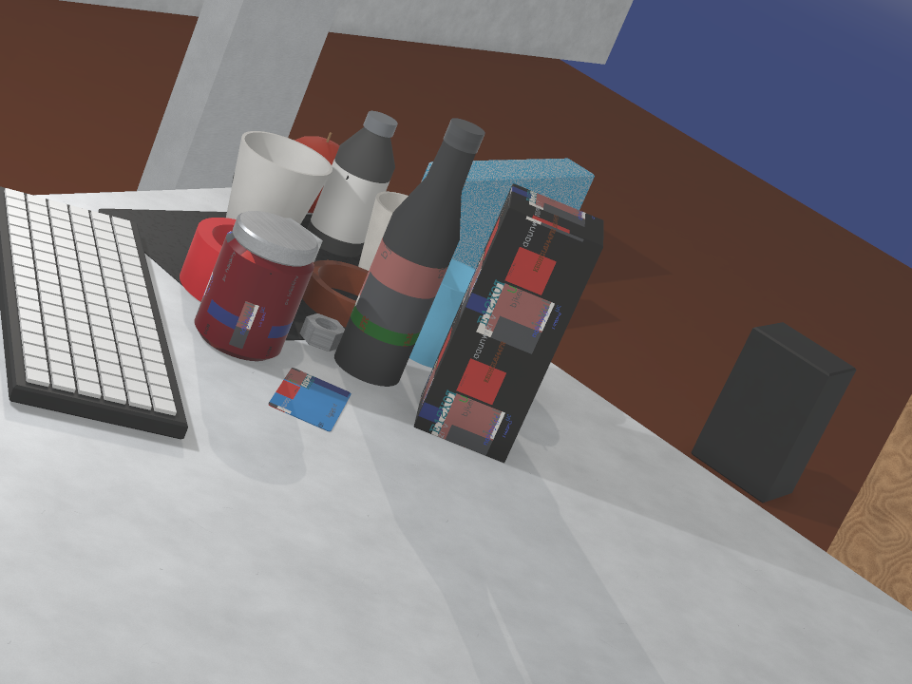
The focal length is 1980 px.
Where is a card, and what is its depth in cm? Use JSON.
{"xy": [310, 399], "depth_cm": 159.2}
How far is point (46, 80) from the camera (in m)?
4.64
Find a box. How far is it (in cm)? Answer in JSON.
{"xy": [509, 323], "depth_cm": 158.3}
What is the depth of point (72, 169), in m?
4.20
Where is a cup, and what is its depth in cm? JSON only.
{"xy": [276, 177], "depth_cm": 180.4}
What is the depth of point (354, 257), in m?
1.92
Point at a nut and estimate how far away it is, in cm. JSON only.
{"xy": [322, 332], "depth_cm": 168.3}
